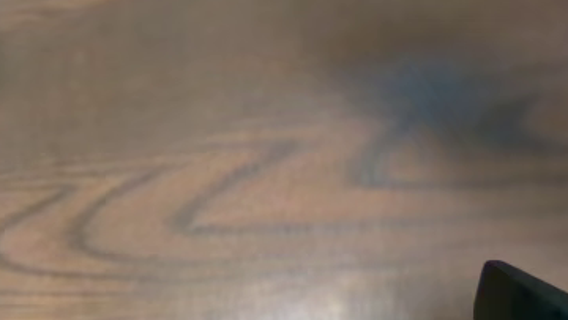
how far is point <426, 40> from point <191, 141> in real life Answer: 7.6 inches
Length of the straight line joining point <57, 172> and point <321, 166>? Answer: 9.1 inches
How much distance separates the camera from point <332, 182>? Answer: 14.9 inches
